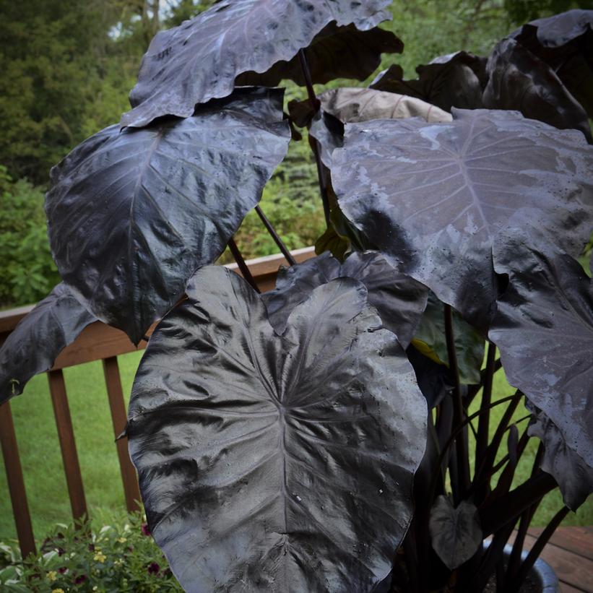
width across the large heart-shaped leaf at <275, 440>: 1.4 feet
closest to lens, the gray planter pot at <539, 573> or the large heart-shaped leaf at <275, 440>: The large heart-shaped leaf
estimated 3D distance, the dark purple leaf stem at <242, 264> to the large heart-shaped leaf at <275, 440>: 1.7 feet
